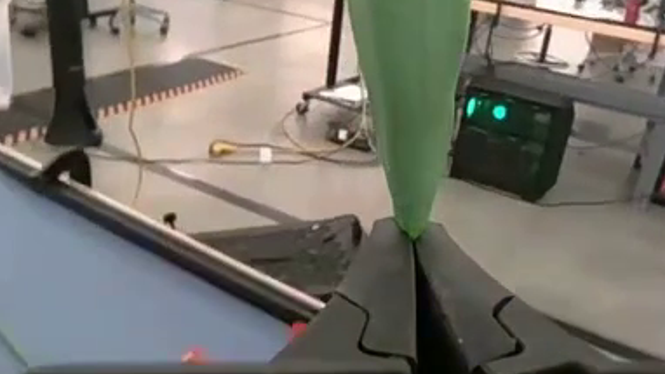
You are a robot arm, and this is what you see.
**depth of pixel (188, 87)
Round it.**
The depth is 359 centimetres.

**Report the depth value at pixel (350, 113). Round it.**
About 331 centimetres.

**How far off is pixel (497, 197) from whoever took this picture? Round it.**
Pixel (497, 197) sits about 269 centimetres away.

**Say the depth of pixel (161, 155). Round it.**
Its depth is about 271 centimetres.

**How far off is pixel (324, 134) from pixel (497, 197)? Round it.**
Around 101 centimetres, point to point.

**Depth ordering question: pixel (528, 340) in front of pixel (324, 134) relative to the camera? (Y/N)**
Y.

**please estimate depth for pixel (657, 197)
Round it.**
Somewhere near 276 centimetres.

